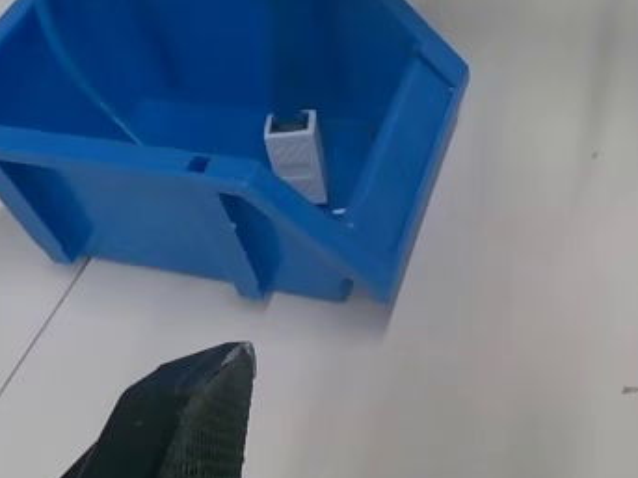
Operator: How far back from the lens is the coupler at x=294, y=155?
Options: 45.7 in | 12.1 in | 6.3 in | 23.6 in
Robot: 12.1 in
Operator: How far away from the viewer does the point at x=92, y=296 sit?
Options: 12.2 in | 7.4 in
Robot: 12.2 in
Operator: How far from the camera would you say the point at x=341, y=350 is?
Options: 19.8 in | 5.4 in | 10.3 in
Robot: 10.3 in
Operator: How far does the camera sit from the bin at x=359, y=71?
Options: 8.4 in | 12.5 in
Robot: 12.5 in
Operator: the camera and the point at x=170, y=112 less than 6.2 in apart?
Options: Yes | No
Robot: No
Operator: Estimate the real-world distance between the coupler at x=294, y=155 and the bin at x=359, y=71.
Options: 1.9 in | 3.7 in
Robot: 1.9 in
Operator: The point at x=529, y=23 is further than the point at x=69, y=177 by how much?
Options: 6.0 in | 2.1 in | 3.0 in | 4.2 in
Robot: 3.0 in
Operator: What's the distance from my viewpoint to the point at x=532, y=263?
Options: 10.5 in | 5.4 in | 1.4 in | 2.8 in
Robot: 10.5 in
